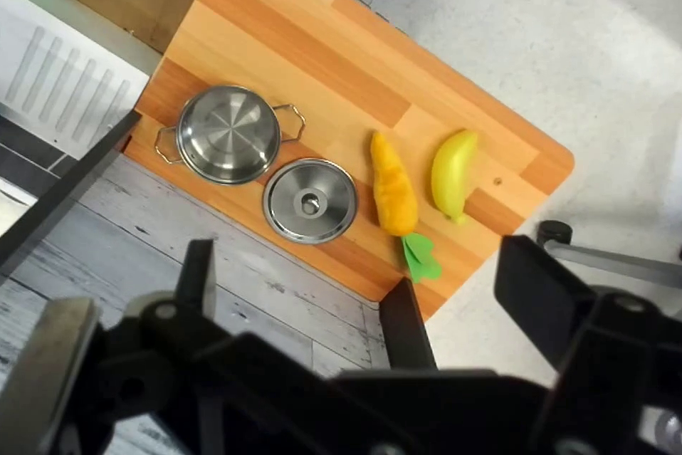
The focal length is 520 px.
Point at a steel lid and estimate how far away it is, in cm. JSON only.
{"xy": [310, 200], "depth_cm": 54.1}
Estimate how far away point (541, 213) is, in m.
1.214
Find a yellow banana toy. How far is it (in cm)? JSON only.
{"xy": [454, 174], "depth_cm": 49.8}
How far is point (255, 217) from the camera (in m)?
0.552
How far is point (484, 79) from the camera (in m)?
1.101
